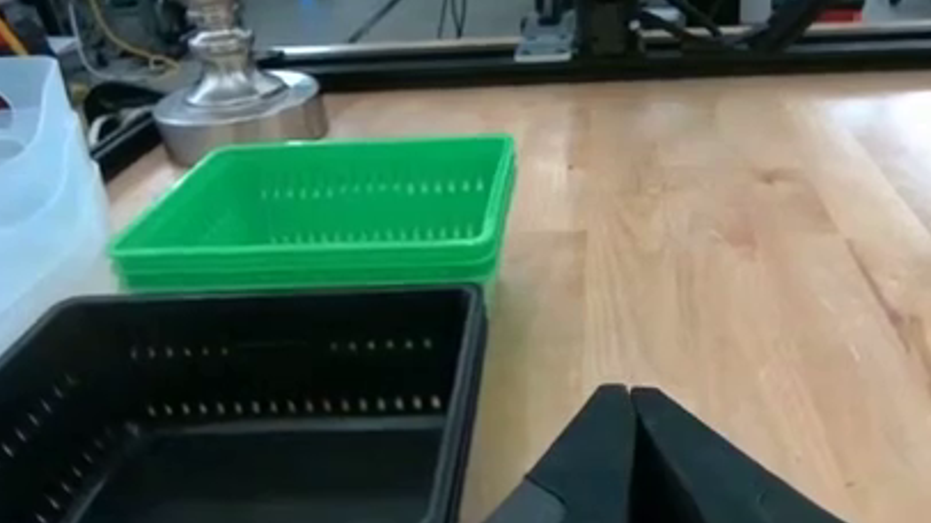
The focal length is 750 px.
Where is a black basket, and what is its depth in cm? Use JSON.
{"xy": [196, 430], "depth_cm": 28.2}
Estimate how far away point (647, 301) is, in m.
0.36
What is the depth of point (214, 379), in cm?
27.4
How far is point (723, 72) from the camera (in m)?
0.65
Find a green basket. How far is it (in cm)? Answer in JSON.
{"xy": [303, 214], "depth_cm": 37.9}
